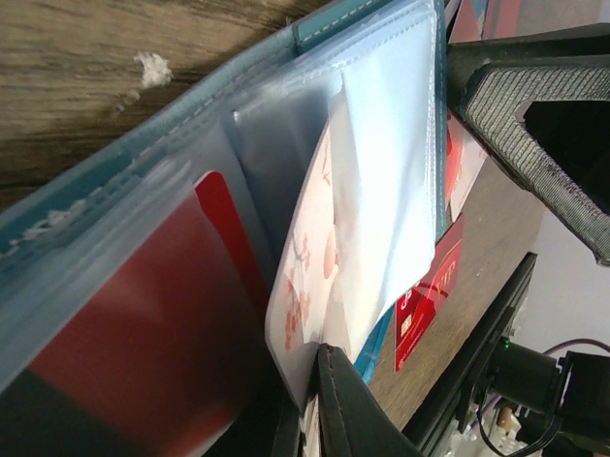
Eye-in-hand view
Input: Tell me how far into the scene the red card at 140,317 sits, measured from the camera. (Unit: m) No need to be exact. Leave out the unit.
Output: 0.06
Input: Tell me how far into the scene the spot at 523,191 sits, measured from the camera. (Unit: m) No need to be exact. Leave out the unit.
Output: 0.37
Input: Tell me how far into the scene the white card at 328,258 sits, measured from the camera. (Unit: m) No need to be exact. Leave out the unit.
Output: 0.09
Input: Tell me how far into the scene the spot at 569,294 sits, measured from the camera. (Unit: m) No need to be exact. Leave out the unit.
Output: 0.65
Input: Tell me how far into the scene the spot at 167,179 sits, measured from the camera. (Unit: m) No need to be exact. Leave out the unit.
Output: 0.06
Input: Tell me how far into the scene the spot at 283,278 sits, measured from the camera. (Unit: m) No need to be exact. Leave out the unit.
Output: 0.07
